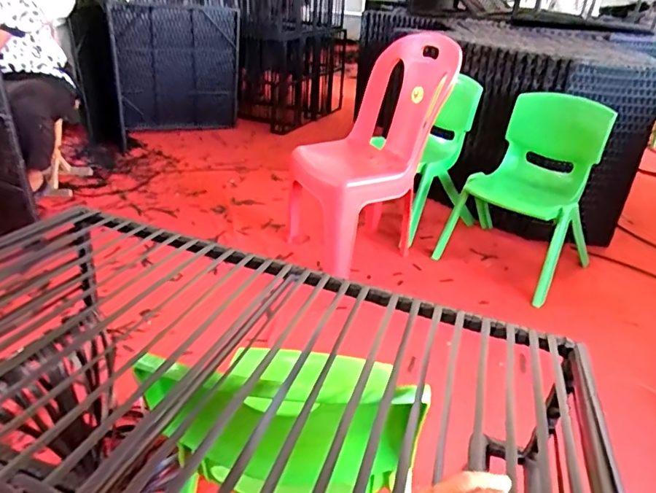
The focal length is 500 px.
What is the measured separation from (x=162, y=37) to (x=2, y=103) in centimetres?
118.3

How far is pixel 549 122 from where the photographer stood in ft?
4.956

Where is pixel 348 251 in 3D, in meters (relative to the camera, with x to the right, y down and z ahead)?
(0.059, 0.013, 1.407)

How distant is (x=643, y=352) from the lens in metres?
1.278

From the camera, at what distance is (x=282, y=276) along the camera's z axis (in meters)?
0.597

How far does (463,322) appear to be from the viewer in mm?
557

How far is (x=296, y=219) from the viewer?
1.684m

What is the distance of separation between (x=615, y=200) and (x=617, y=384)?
71.8 centimetres

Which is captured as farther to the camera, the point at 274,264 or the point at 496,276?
the point at 496,276

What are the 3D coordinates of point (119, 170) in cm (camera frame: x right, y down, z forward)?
(-90.8, -33.1, 216.2)

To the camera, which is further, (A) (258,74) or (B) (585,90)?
(A) (258,74)

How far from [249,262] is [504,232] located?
1.348 meters

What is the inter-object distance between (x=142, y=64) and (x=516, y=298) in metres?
1.959

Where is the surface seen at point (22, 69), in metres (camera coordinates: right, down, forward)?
(-1.002, -0.581, 1.634)

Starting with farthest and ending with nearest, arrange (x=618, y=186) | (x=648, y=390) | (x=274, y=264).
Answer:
(x=618, y=186), (x=648, y=390), (x=274, y=264)

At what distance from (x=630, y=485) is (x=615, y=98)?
111.0cm

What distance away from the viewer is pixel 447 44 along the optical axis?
141.1cm

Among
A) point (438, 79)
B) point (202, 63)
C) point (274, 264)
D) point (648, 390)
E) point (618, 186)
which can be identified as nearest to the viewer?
point (274, 264)

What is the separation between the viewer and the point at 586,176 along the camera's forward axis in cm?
147.2

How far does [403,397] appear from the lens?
0.442 meters

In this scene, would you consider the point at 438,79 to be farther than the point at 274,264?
Yes

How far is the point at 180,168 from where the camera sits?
2142 millimetres

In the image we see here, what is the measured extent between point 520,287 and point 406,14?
70.28 inches
